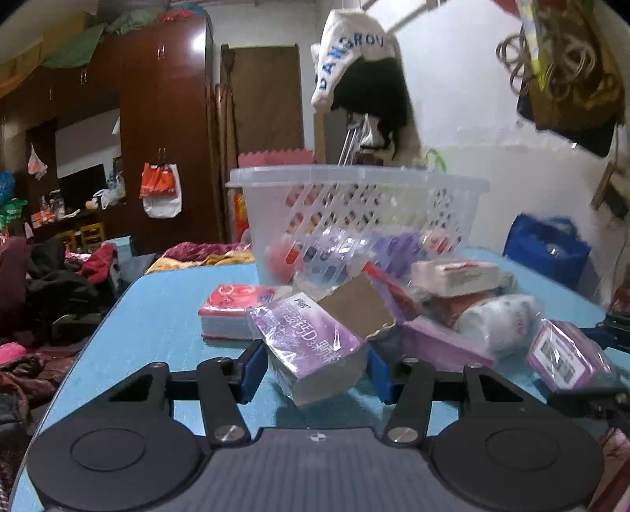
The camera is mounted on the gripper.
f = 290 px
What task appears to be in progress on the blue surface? The gripper appears to be picking up a small packaged box from among the items around a plastic basket.
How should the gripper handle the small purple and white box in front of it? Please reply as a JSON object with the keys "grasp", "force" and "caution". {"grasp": "close the fingers on opposite sides of the box", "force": "gentle", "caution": "avoid crushing the box or disturbing the neighbouring items"}
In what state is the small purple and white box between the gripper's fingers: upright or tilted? Tilted
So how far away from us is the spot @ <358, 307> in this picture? From the viewpoint of this photo, the spot @ <358, 307> is 0.170 meters away.
